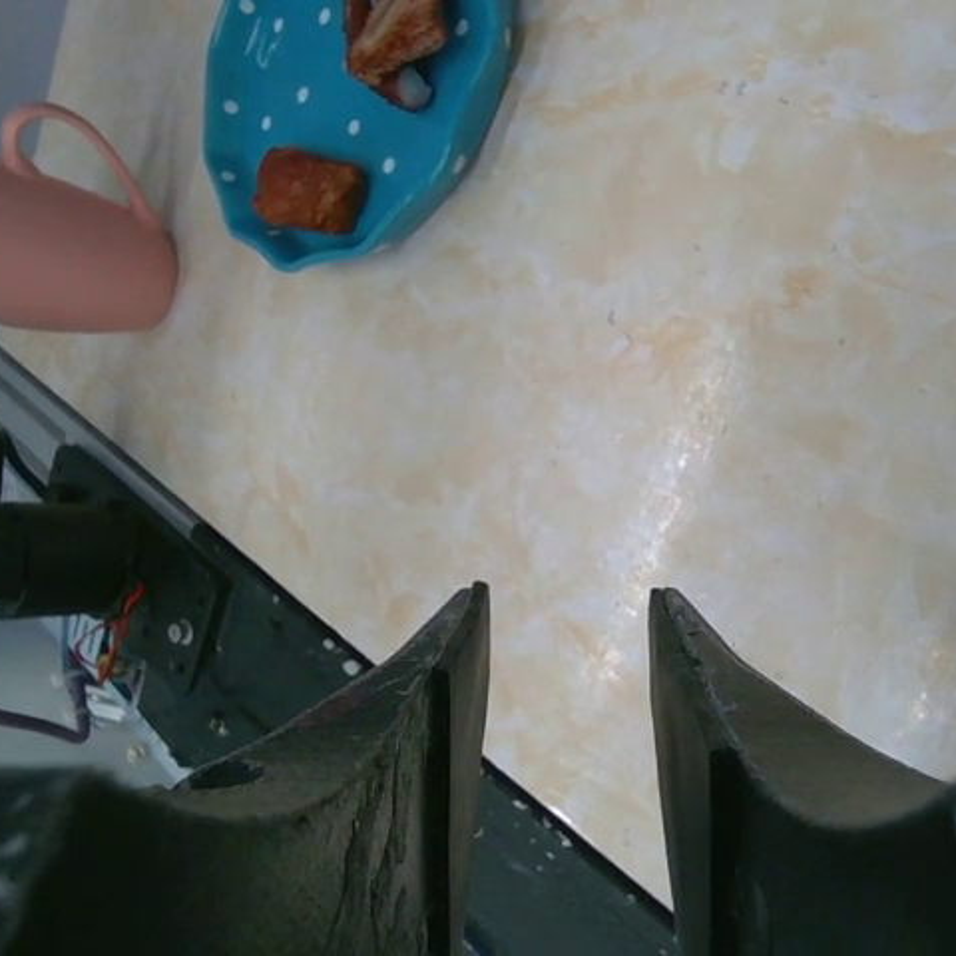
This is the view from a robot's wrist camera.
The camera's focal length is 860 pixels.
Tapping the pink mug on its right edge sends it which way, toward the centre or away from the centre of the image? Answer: away from the centre
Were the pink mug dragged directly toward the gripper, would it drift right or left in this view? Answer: right
